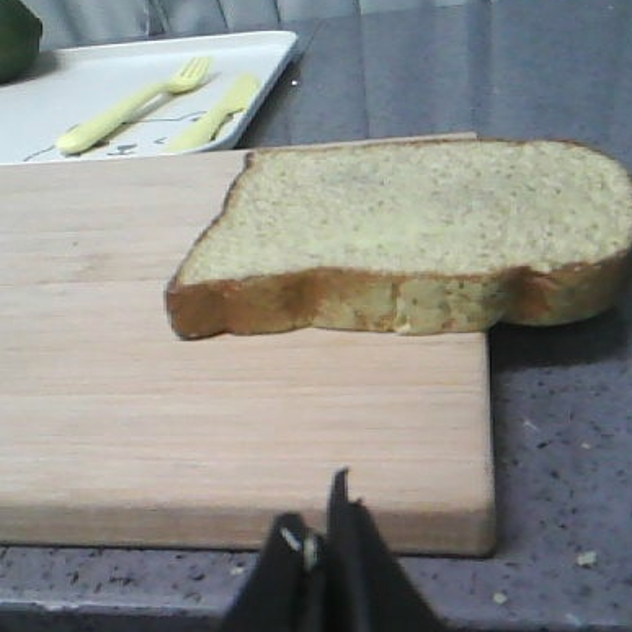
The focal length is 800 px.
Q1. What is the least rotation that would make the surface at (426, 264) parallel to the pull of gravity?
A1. Approx. 89°

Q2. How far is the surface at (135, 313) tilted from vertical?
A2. Approx. 89°

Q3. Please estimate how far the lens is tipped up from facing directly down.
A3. Approx. 59°

